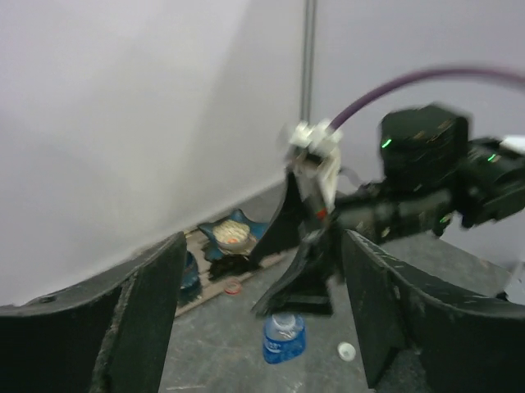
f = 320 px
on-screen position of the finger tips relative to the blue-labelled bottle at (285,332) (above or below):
Above
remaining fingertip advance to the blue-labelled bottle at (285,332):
6 centimetres
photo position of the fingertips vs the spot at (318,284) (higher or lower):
Higher
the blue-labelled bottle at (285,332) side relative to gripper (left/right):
Right
